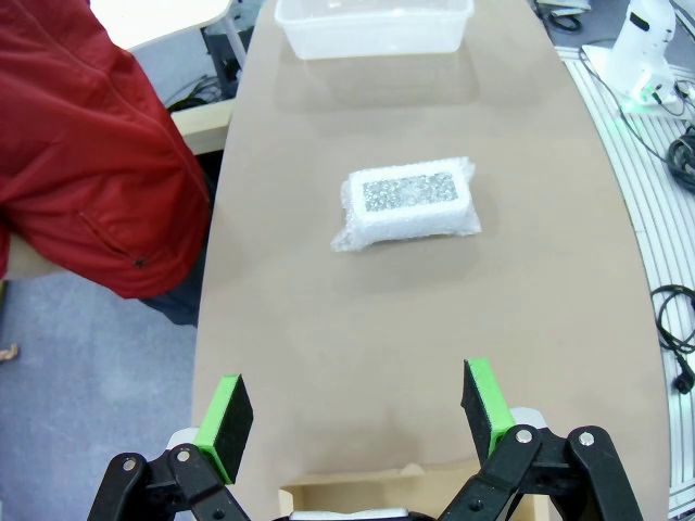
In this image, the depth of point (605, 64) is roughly 72.3 cm.
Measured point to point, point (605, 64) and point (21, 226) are 121.1 cm apart.
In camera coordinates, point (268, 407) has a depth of 42.9 cm.
